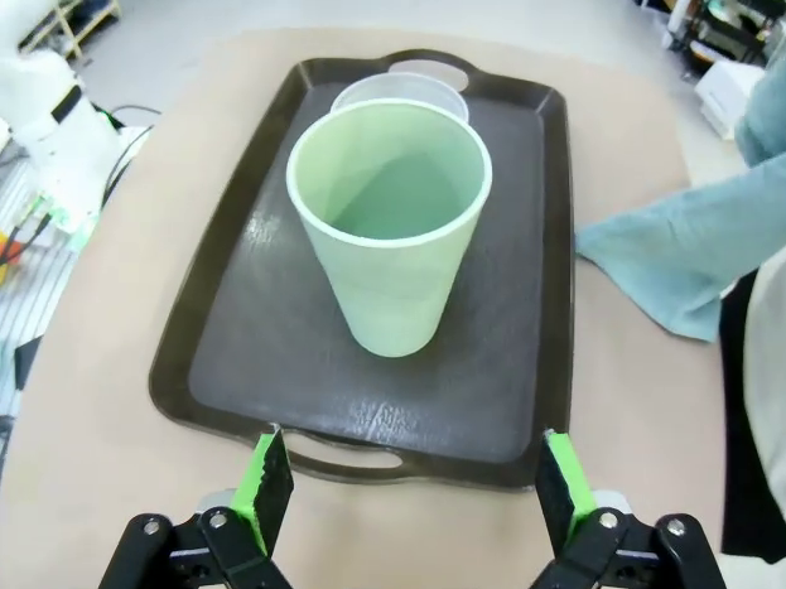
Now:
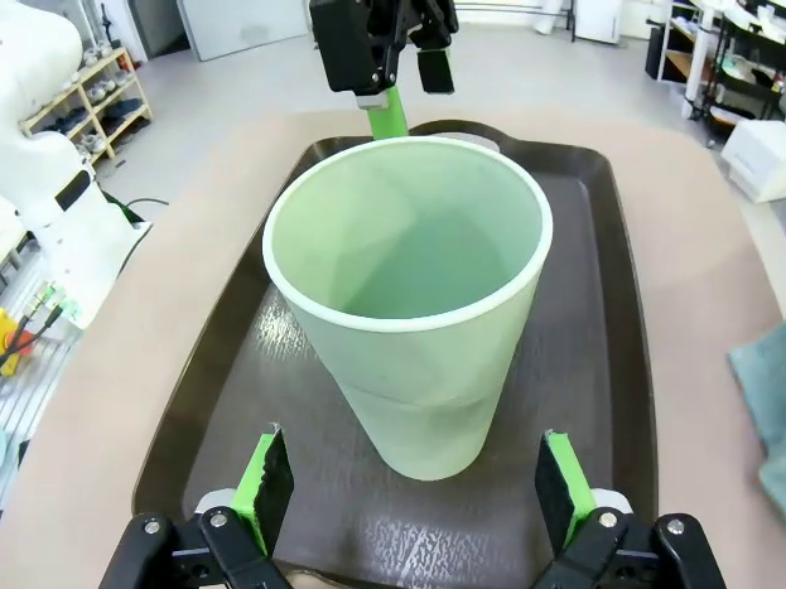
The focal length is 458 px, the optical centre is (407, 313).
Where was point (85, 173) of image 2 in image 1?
[77, 87]
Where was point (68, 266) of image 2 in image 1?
[59, 176]
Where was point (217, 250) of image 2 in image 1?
[209, 160]
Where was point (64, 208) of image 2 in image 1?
[59, 122]
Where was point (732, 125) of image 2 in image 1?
[710, 62]
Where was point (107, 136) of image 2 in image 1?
[75, 36]
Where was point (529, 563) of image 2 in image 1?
[466, 424]
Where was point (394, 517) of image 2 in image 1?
[363, 387]
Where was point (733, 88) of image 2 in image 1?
[717, 29]
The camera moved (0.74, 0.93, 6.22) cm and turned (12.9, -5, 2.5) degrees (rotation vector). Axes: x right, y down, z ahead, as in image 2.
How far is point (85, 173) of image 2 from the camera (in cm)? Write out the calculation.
Match in image 1: (77, 87)
Lens distortion: too large to triangulate
Estimated depth ≈ 44.7 cm
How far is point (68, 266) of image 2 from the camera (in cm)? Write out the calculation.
Match in image 1: (59, 176)
Lens distortion: too large to triangulate
Estimated depth ≈ 47.3 cm
